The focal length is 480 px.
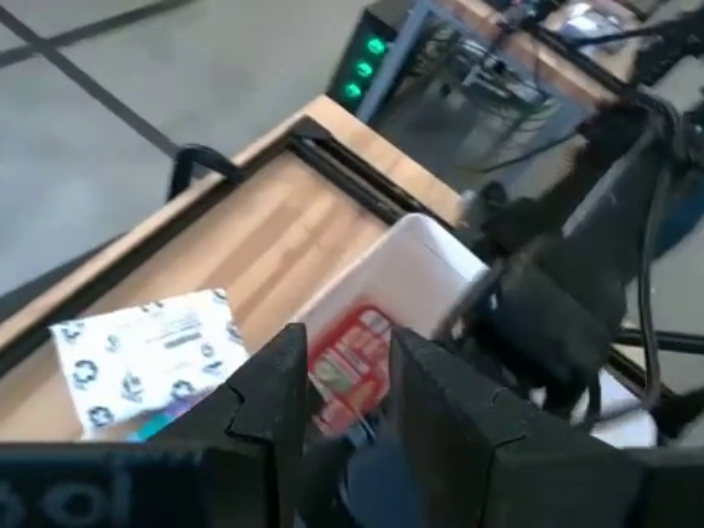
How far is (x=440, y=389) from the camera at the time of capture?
0.253 ft

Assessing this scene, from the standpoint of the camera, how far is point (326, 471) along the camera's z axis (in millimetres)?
272

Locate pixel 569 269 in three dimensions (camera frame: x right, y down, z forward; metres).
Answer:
(0.126, 0.003, 0.289)

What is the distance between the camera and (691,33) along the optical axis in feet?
4.628

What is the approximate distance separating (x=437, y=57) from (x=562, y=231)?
238.0cm

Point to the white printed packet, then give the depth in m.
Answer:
[150,357], 0.460 m

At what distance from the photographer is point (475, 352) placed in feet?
0.886

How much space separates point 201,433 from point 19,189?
1763 mm

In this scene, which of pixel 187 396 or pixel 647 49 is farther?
pixel 647 49

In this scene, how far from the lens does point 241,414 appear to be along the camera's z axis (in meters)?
0.064

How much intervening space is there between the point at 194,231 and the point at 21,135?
55.22 inches

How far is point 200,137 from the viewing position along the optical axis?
6.252 ft

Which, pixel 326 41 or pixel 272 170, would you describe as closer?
pixel 272 170

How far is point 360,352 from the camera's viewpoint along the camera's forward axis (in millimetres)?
512

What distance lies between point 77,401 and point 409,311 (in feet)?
1.132

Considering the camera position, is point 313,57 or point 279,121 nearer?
point 279,121

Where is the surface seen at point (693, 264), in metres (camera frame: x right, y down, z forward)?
(1.960, 0.005, 2.899)

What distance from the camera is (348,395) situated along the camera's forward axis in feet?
1.568
